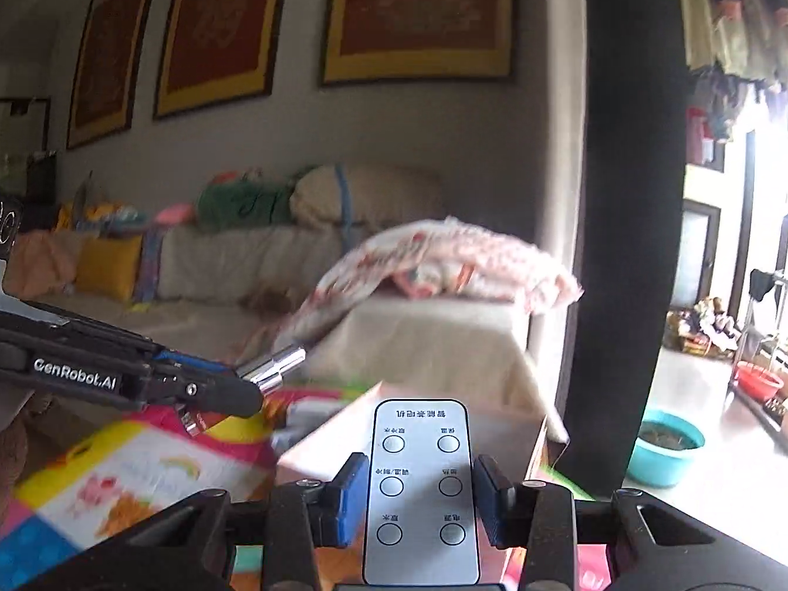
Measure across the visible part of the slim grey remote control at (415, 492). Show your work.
Real span ~ 3.0 cm
Opposite edges: (369, 492), (472, 492)
Apparent span = 472 - 369 = 103 px
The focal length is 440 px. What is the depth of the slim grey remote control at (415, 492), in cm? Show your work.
Distance = focal length * real span / apparent span = 440 * 3.0 / 103 = 12.8 cm
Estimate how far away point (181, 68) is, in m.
1.431
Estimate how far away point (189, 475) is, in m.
0.406
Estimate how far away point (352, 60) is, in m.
1.272
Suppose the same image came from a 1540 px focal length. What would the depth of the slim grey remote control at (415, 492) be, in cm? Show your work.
Distance = focal length * real span / apparent span = 1540 * 3.0 / 103 = 44.9 cm
